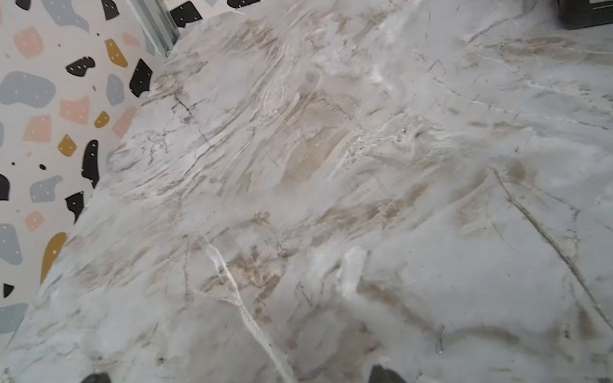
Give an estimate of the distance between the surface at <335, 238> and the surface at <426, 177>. ~0.066 m
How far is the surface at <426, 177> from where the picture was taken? ~0.231 m
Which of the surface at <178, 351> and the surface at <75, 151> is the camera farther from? the surface at <75, 151>
